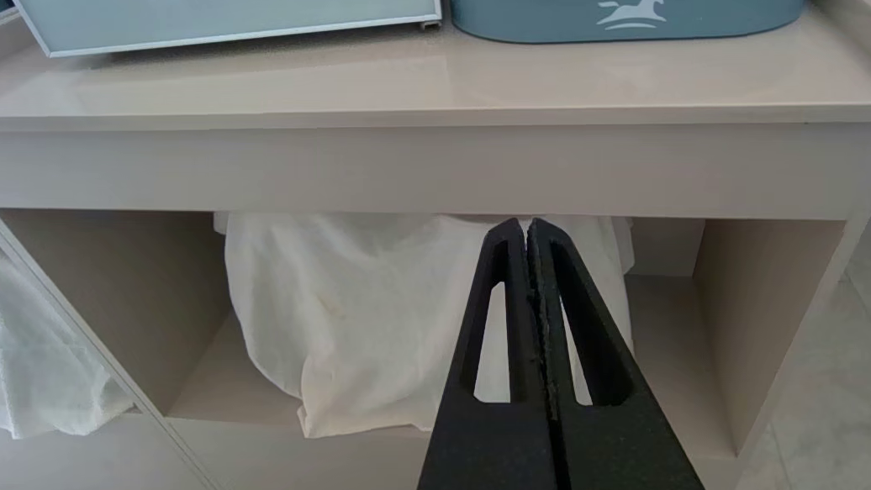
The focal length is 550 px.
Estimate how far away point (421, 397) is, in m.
0.743
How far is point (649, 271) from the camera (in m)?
0.941
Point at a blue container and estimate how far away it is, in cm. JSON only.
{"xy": [521, 2], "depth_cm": 46.8}
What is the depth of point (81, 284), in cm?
66.4
